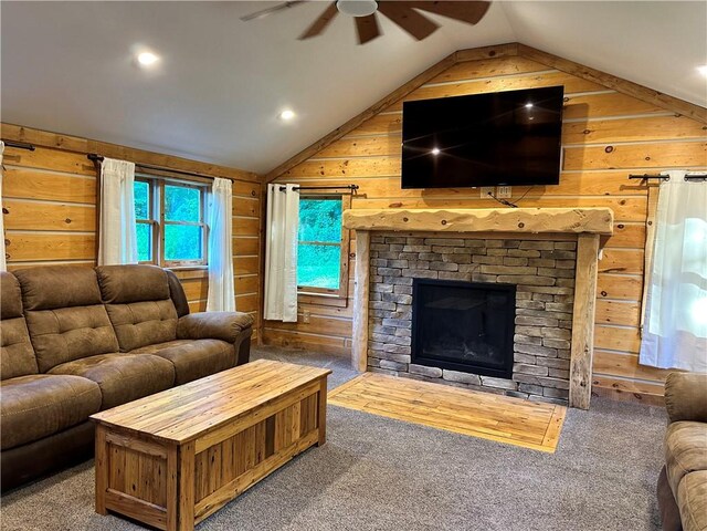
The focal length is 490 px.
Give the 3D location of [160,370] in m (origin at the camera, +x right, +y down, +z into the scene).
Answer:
(-1.24, 0.67, 3.14)

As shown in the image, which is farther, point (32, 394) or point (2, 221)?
point (2, 221)

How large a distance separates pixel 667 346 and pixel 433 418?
1956mm

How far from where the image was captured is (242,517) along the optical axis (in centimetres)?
226

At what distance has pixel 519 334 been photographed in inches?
164

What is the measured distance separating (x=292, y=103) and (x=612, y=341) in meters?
3.45

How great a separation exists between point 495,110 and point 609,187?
1147 mm

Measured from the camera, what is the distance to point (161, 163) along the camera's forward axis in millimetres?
4480

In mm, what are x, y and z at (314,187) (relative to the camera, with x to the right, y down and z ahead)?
(-429, -852, 5340)

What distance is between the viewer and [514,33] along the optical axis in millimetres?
4164

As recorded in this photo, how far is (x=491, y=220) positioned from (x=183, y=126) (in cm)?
271

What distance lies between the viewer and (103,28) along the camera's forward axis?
113 inches

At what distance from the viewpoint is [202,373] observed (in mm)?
3498

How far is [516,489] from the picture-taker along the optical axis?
258 cm

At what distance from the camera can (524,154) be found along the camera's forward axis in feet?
13.6

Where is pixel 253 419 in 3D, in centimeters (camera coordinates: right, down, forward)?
(-50, 77, 244)

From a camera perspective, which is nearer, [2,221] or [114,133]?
[2,221]

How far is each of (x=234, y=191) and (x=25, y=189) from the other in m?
2.11

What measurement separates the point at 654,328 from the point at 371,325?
2392mm

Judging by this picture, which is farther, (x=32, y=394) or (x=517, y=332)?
(x=517, y=332)

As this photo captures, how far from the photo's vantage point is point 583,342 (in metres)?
3.84

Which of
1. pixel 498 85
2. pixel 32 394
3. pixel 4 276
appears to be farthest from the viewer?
pixel 498 85

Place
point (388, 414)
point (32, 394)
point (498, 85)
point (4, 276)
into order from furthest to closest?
point (498, 85) > point (388, 414) > point (4, 276) > point (32, 394)
